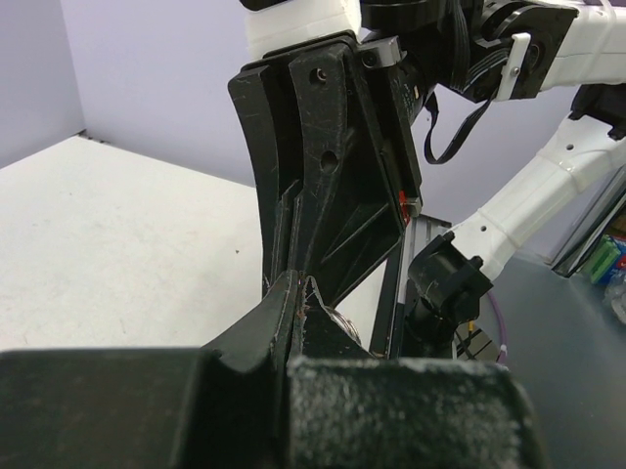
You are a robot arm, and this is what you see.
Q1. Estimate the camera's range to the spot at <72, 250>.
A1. 55 centimetres

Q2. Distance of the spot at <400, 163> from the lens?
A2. 18 centimetres

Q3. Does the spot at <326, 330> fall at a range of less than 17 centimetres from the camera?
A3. yes

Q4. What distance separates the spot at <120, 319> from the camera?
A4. 47 centimetres

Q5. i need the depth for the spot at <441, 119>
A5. 66 centimetres

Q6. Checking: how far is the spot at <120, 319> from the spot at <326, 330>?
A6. 46 centimetres

